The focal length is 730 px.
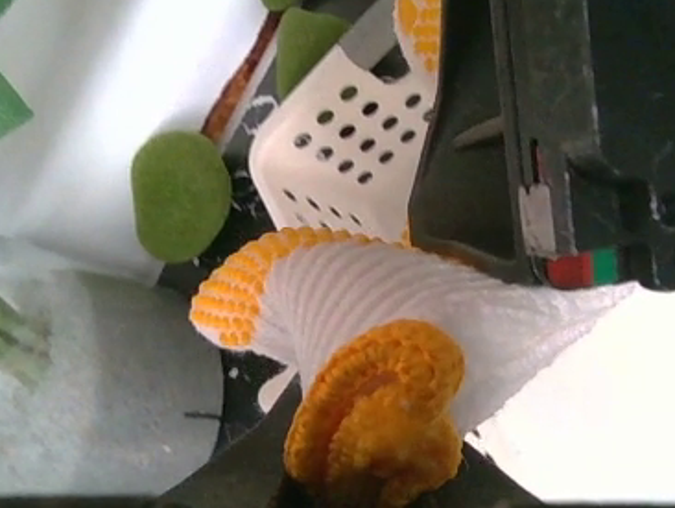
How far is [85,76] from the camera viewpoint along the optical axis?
425 mm

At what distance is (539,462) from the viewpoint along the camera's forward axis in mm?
293

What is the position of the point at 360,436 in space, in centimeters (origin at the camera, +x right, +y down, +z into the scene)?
(0.3, 2.3, 8.8)

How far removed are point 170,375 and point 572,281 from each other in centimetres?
32.1

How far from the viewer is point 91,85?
1.407 ft

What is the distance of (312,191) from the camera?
339 millimetres

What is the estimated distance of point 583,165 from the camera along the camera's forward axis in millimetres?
80

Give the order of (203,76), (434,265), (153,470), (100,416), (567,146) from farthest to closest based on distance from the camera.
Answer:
(203,76) > (153,470) > (100,416) > (434,265) > (567,146)

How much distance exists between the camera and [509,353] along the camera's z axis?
10.8 centimetres

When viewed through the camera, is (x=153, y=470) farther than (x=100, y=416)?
Yes

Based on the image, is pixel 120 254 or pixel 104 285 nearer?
pixel 104 285

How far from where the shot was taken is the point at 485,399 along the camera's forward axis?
106 mm

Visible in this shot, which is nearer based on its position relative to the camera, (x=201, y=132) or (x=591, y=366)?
(x=591, y=366)

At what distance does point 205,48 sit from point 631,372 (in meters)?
0.32

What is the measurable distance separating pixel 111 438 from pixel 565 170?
0.32m

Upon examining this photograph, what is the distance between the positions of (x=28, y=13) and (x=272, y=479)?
14.87 inches

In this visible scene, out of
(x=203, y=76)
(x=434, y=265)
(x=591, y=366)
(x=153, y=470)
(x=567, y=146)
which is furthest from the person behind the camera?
(x=203, y=76)

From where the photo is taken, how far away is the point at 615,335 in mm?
287

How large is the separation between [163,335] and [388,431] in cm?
32.0

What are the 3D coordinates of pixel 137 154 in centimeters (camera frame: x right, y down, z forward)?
(-12.0, -6.0, 44.4)

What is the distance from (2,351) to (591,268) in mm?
294

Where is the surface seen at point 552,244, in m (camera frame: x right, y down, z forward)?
(0.025, -0.001, 0.085)

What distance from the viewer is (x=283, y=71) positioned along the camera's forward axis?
16.11 inches
